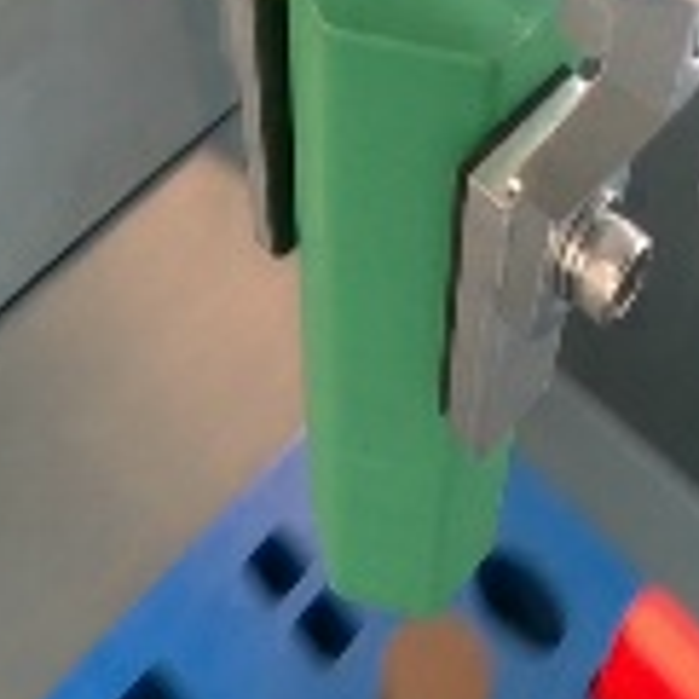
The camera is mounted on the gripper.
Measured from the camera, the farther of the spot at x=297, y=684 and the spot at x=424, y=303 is the spot at x=297, y=684.
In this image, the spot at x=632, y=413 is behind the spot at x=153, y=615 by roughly 10.3 centimeters.
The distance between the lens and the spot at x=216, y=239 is 56.4 centimeters.
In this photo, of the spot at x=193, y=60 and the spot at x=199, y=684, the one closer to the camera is the spot at x=199, y=684.
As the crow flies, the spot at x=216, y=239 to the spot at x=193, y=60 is 10.3 centimeters.
